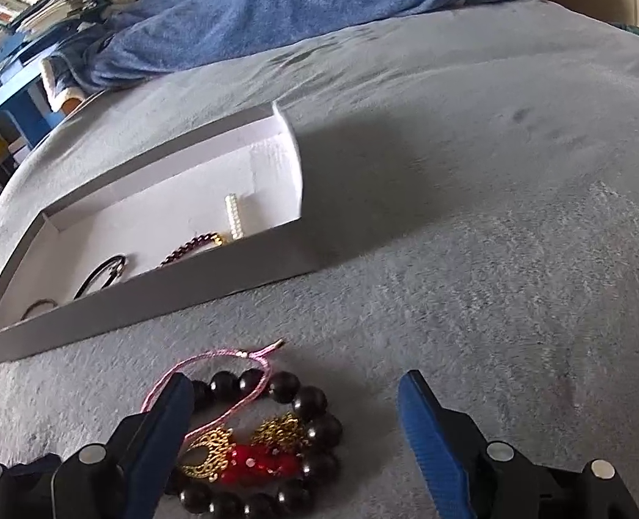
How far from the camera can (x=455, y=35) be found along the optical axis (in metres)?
0.513

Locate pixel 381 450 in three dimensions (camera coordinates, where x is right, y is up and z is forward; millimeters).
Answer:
(25, -73, 131)

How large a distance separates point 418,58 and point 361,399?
1.522ft

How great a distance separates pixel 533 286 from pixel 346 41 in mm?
598

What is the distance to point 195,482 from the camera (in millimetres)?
131

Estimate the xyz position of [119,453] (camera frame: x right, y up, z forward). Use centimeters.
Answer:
(-4.5, -4.4, 6.9)

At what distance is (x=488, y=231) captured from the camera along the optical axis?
0.198m

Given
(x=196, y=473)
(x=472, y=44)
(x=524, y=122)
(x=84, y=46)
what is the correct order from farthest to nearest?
(x=84, y=46) > (x=472, y=44) > (x=524, y=122) > (x=196, y=473)

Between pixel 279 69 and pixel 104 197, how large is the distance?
1.106ft

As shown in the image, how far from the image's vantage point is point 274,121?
33.2 cm

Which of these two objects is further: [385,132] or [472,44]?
[472,44]

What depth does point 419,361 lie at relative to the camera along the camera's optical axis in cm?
15.5

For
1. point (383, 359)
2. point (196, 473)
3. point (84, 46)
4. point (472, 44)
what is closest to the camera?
point (196, 473)

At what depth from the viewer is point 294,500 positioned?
118 mm

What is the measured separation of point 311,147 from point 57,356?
0.881 feet

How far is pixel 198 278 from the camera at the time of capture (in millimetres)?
199

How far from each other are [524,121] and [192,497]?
348mm

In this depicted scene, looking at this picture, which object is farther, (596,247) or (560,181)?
(560,181)

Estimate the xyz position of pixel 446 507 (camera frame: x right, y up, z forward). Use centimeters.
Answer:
(3.0, -5.5, 6.8)

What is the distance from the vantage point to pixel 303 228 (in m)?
0.190

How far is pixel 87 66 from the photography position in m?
0.823

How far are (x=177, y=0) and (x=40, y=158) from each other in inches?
28.13

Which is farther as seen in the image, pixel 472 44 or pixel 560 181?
pixel 472 44
